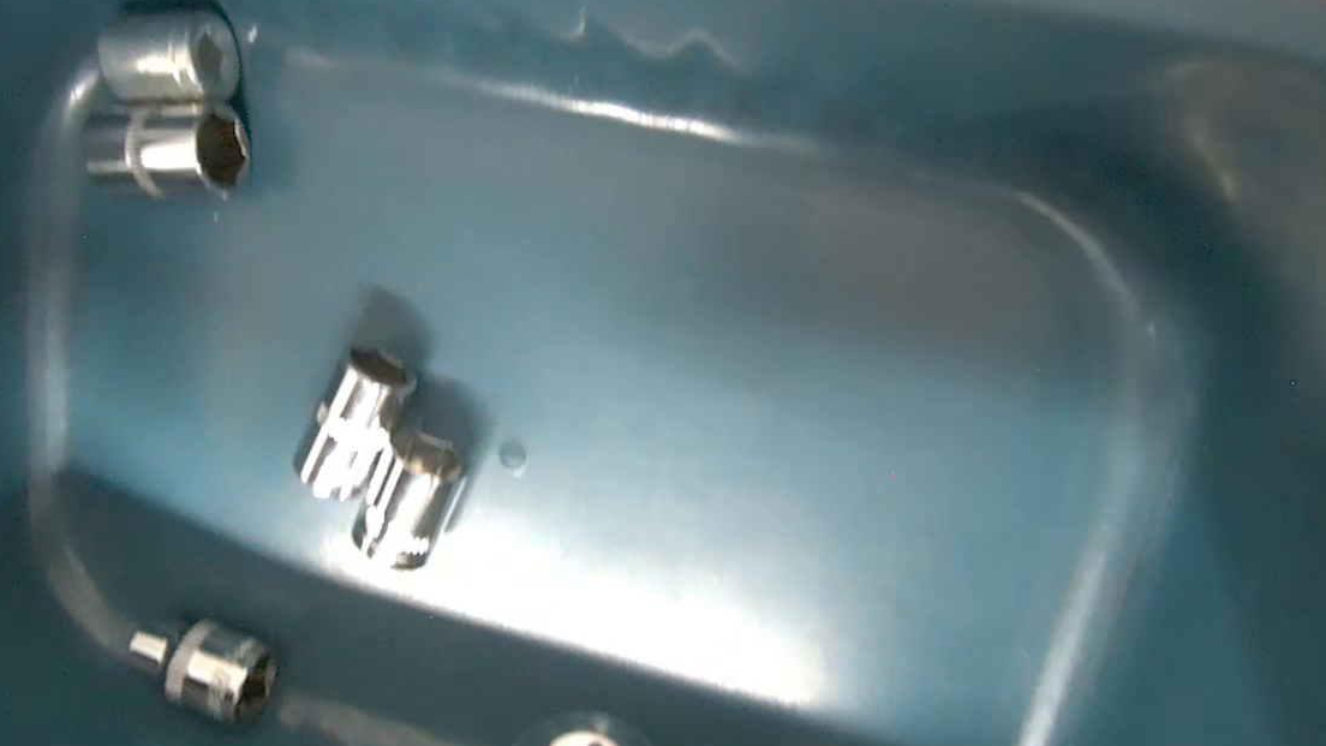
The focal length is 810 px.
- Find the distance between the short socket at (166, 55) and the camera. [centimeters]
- About 14.5 cm.
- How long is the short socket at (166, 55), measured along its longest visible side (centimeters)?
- About 2.5 cm.
